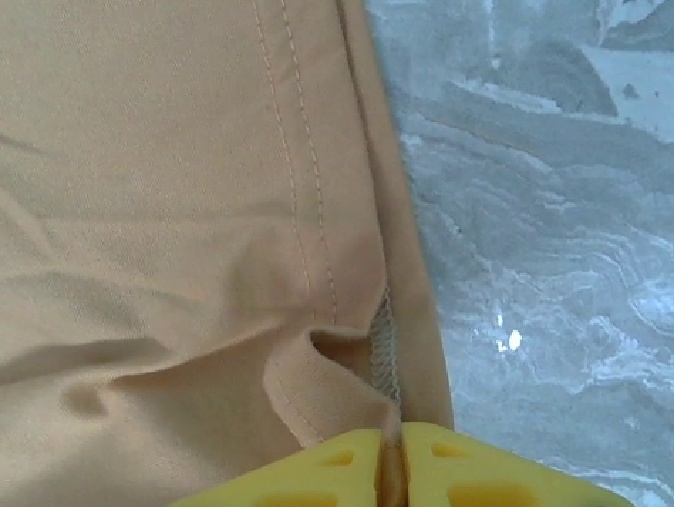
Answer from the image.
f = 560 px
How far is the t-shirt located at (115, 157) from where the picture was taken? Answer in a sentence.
The t-shirt located at (115, 157) lies at roughly 5.0 inches from the camera.
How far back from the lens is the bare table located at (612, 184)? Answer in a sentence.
Relative to the camera, the bare table located at (612, 184) sits at a depth of 5.0 inches.
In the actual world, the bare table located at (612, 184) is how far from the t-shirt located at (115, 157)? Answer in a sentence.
The bare table located at (612, 184) and the t-shirt located at (115, 157) are 4.5 inches apart.
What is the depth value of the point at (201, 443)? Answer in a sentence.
From where the picture was taken, the point at (201, 443) is about 5.4 inches away.
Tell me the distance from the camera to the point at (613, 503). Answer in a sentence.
Along the camera's viewing axis, the point at (613, 503) is 2.5 inches out.
